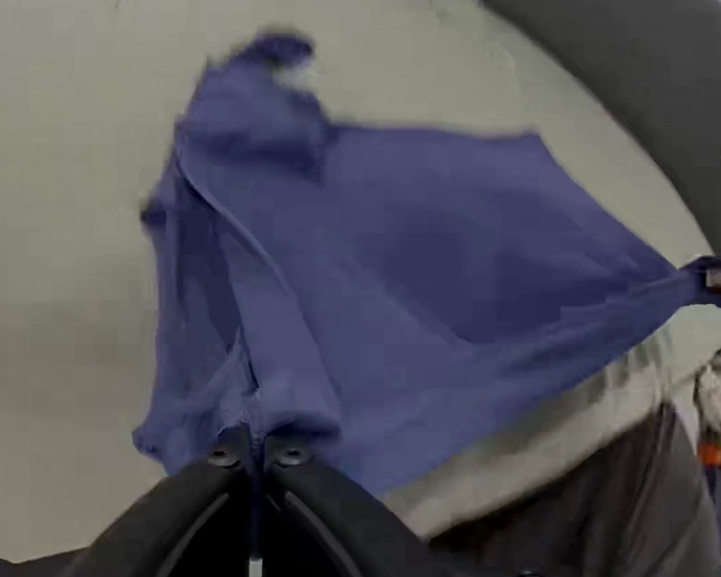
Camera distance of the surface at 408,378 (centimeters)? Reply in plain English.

The range from the camera to the surface at 408,378 is 29.1 centimeters.

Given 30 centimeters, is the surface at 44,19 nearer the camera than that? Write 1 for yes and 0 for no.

0

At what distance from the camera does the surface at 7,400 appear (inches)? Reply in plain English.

Seen from the camera, the surface at 7,400 lies at a depth of 7.0 inches.

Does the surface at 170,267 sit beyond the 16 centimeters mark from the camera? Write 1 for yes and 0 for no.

1

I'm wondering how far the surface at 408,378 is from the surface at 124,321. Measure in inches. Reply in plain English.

The real-world distance between the surface at 124,321 and the surface at 408,378 is approximately 8.3 inches.

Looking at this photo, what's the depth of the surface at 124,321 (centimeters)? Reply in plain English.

The range from the camera to the surface at 124,321 is 23.9 centimeters.

